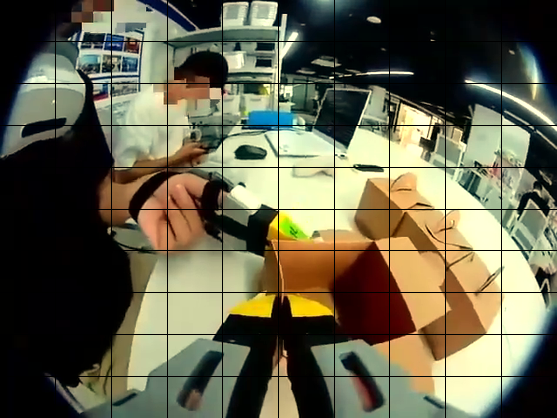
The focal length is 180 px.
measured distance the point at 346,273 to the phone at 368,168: 44.5 cm
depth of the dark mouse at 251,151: 51.3 cm
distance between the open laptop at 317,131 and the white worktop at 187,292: 83.3 cm
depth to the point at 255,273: 21.4 cm
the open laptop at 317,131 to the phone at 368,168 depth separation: 29.0 cm
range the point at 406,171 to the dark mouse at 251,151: 59.5 cm
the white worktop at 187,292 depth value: 17.9 cm
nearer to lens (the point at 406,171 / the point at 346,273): the point at 346,273
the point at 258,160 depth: 52.0 cm
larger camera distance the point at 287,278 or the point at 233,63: the point at 233,63
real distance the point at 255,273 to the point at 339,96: 74.8 cm
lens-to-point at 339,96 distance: 63.4 cm
